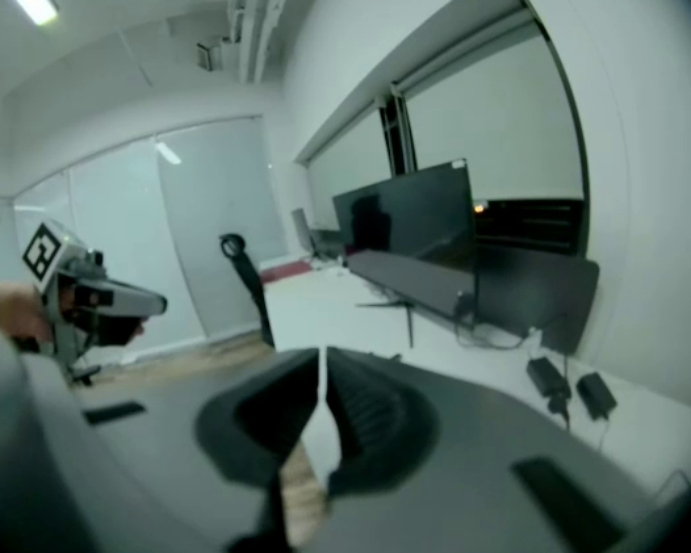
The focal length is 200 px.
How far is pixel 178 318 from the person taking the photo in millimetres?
1770

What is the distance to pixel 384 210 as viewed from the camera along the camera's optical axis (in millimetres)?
546

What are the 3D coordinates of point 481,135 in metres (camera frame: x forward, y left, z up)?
(0.567, -0.530, 0.506)

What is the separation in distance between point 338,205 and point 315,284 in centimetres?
51.9

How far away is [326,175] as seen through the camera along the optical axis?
1666 millimetres

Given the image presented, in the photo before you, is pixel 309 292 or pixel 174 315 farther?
pixel 174 315

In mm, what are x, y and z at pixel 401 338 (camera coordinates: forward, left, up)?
(603, -172, -191)

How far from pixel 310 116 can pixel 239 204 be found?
114.8 centimetres

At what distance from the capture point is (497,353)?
1.474 feet

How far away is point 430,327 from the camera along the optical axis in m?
0.620

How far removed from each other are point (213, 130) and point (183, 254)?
4.526 feet

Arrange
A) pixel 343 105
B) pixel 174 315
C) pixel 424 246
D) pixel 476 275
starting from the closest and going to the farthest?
pixel 476 275
pixel 424 246
pixel 343 105
pixel 174 315

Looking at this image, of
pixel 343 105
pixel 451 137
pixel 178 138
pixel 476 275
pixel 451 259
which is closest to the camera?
pixel 476 275

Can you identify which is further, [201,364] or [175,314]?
[175,314]

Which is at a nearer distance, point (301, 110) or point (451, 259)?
point (451, 259)

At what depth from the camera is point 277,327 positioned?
76.0 centimetres

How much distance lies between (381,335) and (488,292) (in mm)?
346

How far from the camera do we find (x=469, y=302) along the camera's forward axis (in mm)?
403

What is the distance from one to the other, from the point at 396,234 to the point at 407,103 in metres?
0.783

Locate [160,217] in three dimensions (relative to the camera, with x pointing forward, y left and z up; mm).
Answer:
(1468, 1886, 563)

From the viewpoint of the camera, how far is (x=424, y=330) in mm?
614

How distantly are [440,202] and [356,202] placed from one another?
34.2 cm

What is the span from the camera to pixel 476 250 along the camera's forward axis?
0.350 m
